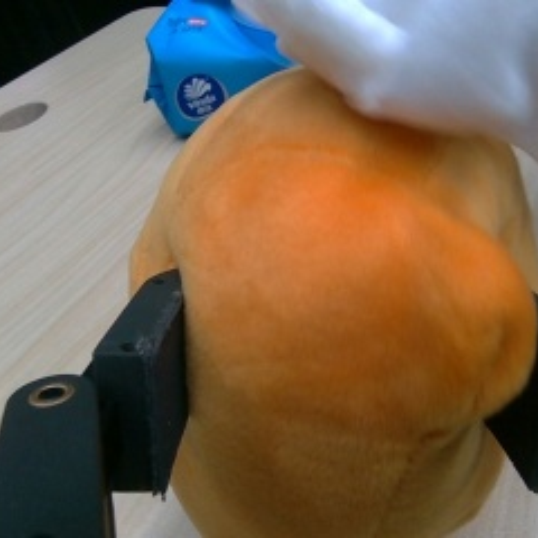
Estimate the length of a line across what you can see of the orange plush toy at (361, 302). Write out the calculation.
Real size ≈ 5.2 cm
Opposite edges: (184, 302), (532, 302)
Size in the image = 532 − 184 = 348 px
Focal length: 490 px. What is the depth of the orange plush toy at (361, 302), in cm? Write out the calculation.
Depth = focal length × real size ÷ size in the image = 490 × 5.2 ÷ 348 = 7.3 cm
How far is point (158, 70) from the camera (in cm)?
30.2
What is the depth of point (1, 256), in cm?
28.0
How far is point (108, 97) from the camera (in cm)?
41.4
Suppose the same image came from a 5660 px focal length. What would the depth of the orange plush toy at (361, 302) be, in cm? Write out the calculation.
Depth = focal length × real size ÷ size in the image = 5660 × 5.2 ÷ 348 = 84.6 cm
